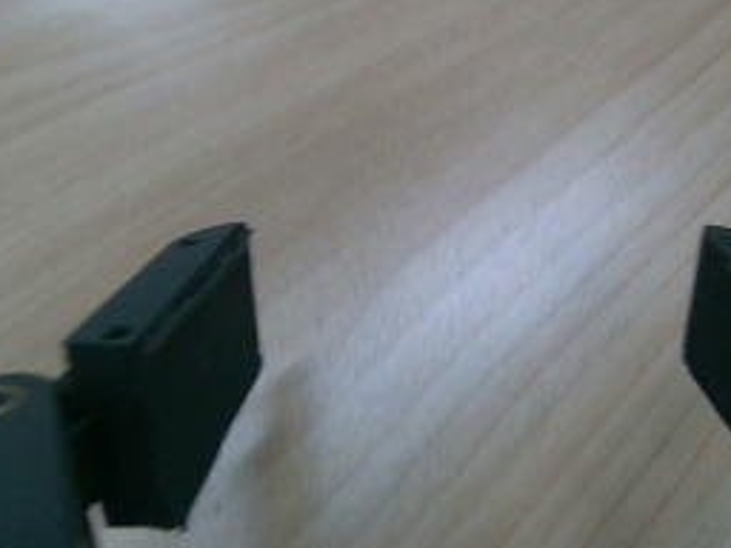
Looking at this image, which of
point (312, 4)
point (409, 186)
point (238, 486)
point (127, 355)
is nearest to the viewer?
point (127, 355)

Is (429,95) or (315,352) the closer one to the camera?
(315,352)

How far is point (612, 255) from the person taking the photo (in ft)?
0.446

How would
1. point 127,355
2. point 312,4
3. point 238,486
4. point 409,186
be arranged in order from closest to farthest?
1. point 127,355
2. point 238,486
3. point 409,186
4. point 312,4

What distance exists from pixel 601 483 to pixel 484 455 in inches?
0.91

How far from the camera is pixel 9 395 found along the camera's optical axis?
0.242 ft

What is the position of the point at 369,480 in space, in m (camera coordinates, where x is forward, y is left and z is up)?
(0.117, -0.001, -0.039)

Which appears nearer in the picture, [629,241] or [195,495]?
[195,495]

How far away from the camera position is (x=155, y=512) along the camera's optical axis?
0.076 m

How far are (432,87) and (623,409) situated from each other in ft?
0.304

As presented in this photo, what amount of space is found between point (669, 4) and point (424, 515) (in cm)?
15.7

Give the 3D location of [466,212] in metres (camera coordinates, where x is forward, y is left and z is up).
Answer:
(0.143, -0.024, 0.014)

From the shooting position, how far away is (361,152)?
151 mm

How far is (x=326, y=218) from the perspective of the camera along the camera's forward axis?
0.470ft

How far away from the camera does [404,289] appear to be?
0.134m

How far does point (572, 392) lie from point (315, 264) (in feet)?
0.200

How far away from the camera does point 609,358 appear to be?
125mm

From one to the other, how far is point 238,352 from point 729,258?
2.95 inches

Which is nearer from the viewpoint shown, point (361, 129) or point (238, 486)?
point (238, 486)

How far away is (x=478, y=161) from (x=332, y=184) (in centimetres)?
3.6

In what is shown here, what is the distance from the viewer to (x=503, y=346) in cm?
12.8

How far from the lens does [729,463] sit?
115mm

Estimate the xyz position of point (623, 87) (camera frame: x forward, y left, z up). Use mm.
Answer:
(158, -69, 50)
